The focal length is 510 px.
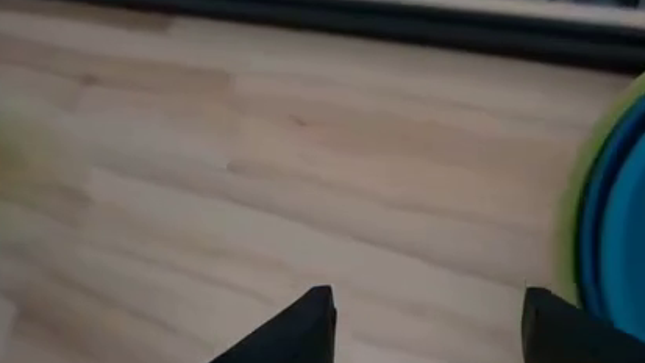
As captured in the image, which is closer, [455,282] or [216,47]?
[455,282]

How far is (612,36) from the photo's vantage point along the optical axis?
278 mm

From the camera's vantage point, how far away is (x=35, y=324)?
40.5 centimetres

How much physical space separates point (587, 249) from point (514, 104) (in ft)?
0.431

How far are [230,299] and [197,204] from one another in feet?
0.249

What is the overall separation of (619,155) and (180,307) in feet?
0.941

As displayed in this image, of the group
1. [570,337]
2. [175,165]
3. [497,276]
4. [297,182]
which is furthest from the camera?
[175,165]

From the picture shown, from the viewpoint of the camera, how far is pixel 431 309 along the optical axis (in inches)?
11.24

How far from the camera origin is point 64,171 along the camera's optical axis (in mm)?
441

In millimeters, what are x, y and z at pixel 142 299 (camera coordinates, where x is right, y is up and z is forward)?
(-126, -84, 371)

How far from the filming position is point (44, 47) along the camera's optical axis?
498mm

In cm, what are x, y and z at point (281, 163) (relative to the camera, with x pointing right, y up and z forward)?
(-2.6, 1.2, 35.6)

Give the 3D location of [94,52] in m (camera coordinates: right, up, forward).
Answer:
(-0.194, 0.110, 0.469)

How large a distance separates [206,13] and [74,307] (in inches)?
9.73

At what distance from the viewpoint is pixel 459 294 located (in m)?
0.281

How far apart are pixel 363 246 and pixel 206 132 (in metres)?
0.154

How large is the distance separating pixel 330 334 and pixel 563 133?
0.243 m

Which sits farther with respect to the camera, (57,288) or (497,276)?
(57,288)

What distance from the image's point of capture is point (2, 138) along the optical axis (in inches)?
19.06

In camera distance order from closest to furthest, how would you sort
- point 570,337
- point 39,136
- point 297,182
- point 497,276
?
point 570,337 → point 497,276 → point 297,182 → point 39,136

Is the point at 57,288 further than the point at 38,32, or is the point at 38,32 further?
the point at 38,32

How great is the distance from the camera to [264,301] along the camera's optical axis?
33.1 cm

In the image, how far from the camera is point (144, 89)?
1.414 ft
